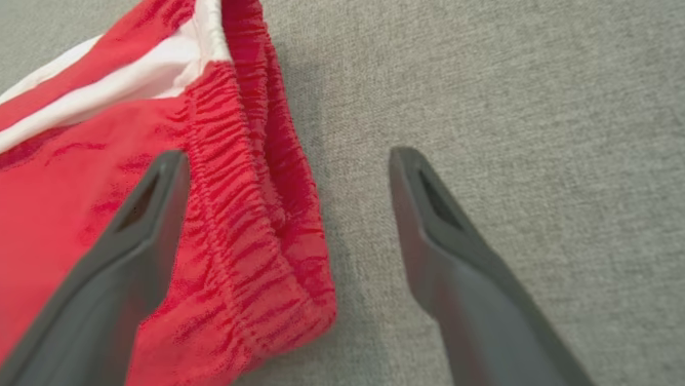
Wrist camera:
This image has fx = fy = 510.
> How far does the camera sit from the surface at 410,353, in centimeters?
12.6
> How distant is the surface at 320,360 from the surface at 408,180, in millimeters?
60
